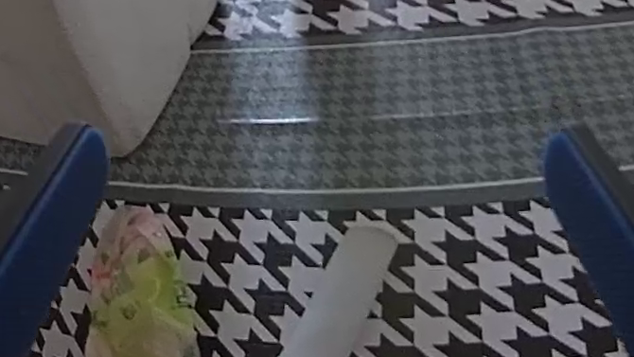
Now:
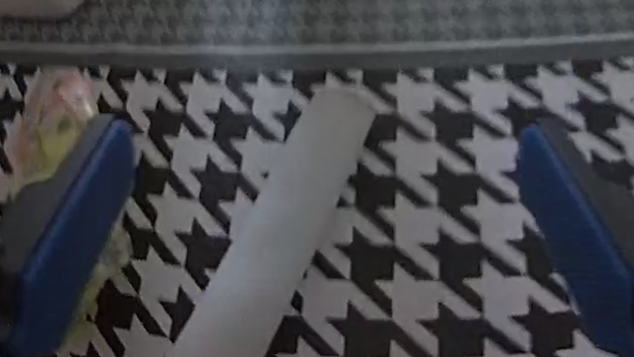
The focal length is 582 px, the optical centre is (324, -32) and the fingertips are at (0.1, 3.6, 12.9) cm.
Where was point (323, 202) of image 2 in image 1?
[356, 314]
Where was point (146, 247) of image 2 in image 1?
[210, 351]
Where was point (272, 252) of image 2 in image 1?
[316, 352]
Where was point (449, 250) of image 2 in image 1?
[457, 349]
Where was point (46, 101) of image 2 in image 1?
[125, 235]
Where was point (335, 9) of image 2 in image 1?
[362, 157]
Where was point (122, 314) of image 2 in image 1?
out of view
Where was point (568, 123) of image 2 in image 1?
[554, 246]
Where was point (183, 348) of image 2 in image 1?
out of view
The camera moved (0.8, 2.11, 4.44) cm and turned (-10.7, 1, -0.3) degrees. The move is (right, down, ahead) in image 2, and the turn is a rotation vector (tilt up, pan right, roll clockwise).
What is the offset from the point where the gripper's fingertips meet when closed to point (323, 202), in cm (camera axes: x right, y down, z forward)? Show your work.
Match in image 1: (356, 314)
Lens distortion: too large to triangulate
Estimated depth ≈ 16.2 cm
Right of the camera ≈ 0.0 cm
Down from the camera ≈ 6.9 cm
Offset = (right, down, depth) - fingertips = (0.0, 6.9, 16.2) - (0.1, 3.6, 12.9) = (-0.1, 3.3, 3.3) cm
Would the fingertips close on that exact spot? no
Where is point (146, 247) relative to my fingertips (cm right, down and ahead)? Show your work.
Match in image 1: (210, 351)
Lens distortion: significant, but it mostly cancels in the depth
Corrected for the turn = (210, 351) rotated by (10.7, -1, 0.3) degrees = (209, 211)
Parallax in x = 209 - 146 = 63 px
Pixels from centre = 209 - 324 = -115 px
Depth = (focal length * move right - pixels from centre * move ahead) / parallax = (582 * 0.8 - (-115) * 4.44) / 63 = (465.6 - (-510.6)) / 63 = 976.2 / 63 = 15.5 cm
Right of the camera ≈ -5.4 cm
Down from the camera ≈ 8.4 cm
Offset = (right, down, depth) - fingertips = (-5.4, 8.4, 15.5) - (0.1, 3.6, 12.9) = (-5.5, 4.8, 2.6) cm
Would the fingertips close on that exact spot? no
